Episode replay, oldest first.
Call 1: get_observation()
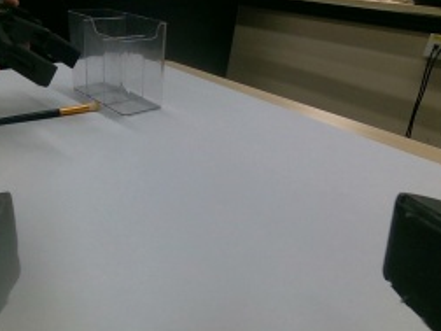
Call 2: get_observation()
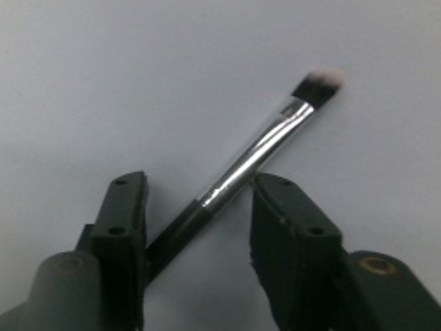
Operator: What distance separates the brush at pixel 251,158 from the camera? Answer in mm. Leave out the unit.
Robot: 112
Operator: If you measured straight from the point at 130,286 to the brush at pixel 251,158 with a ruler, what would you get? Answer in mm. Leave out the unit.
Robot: 56
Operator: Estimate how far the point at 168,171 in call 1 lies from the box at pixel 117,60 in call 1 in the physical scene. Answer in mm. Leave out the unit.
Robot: 155
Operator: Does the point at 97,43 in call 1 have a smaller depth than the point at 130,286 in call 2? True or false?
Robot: false
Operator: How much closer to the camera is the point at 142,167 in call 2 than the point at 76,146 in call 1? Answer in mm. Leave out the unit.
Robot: 247
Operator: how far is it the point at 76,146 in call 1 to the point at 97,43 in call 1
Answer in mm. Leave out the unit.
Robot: 139
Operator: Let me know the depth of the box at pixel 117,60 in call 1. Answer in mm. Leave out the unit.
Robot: 406
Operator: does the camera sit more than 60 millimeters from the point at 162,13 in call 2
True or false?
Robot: true
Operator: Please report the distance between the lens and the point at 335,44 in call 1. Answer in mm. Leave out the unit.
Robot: 1567
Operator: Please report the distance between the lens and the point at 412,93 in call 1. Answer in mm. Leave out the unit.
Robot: 1454
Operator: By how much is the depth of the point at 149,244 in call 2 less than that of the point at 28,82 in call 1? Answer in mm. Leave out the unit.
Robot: 398
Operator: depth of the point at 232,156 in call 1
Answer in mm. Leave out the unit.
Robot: 372
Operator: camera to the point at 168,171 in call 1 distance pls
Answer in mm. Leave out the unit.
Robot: 332
